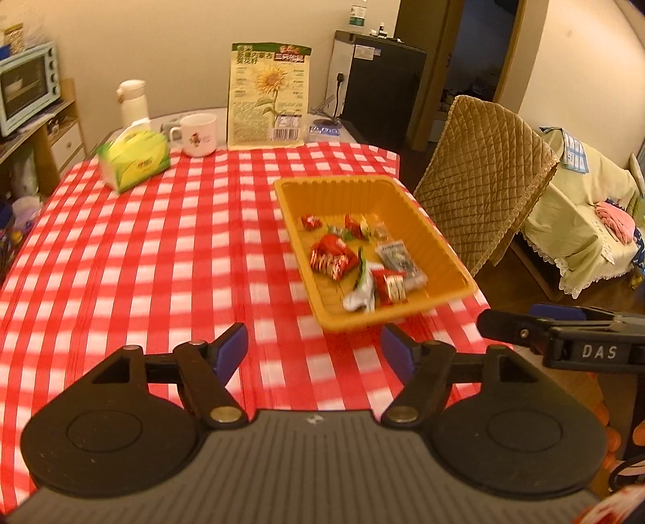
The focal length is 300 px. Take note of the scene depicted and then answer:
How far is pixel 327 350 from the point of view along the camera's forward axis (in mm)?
337

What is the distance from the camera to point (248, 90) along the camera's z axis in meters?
0.617

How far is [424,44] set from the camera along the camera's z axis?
2150 millimetres

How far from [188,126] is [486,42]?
370.5 cm

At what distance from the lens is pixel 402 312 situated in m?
0.310

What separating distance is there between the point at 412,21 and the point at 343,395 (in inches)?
120.20

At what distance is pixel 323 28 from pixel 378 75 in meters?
0.381

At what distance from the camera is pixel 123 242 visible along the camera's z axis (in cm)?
41.3

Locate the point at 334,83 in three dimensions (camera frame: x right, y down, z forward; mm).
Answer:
(86, -726, 1129)

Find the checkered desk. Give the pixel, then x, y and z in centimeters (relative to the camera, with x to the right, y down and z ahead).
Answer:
(141,250), at (-26.5, -0.7, 40.9)

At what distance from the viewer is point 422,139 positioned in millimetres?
2754

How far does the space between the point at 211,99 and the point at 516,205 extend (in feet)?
4.175

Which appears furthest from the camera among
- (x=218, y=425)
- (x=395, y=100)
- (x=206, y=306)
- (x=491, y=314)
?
(x=395, y=100)

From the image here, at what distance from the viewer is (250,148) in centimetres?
67.9

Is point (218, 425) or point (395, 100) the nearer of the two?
point (218, 425)

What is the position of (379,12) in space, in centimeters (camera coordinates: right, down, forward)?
(28.3, -106.1, 97.9)

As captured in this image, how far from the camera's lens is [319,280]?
41.2cm

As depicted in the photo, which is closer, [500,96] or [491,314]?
[491,314]
